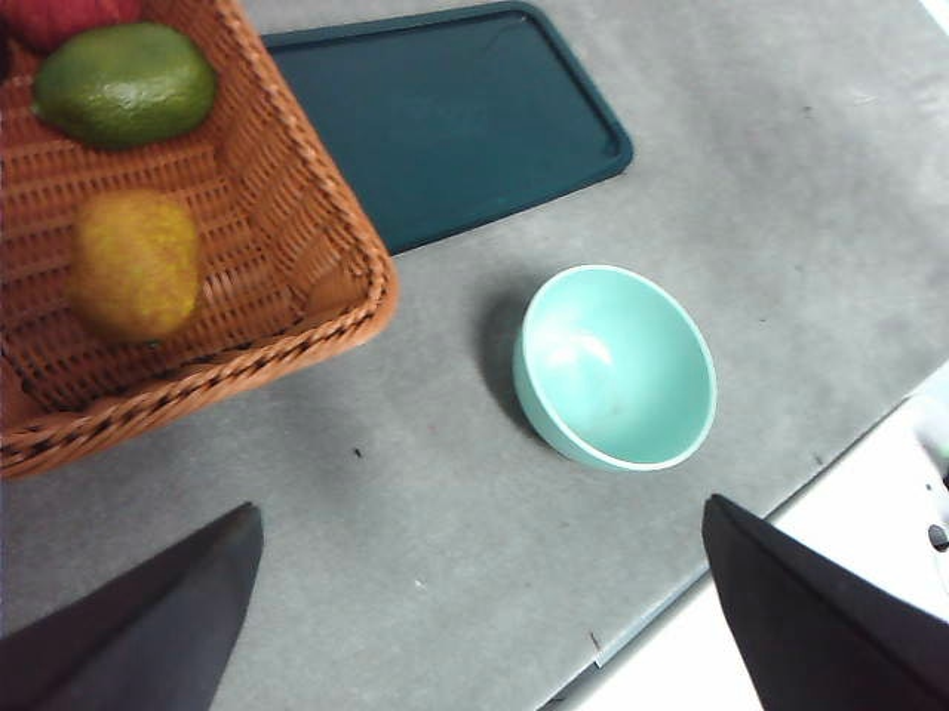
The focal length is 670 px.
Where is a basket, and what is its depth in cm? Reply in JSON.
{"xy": [283, 222], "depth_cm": 35.0}
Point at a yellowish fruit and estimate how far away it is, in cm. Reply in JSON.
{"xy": [135, 267], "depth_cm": 28.5}
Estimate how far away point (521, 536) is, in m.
0.36
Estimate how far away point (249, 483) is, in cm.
32.2
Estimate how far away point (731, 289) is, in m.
0.50
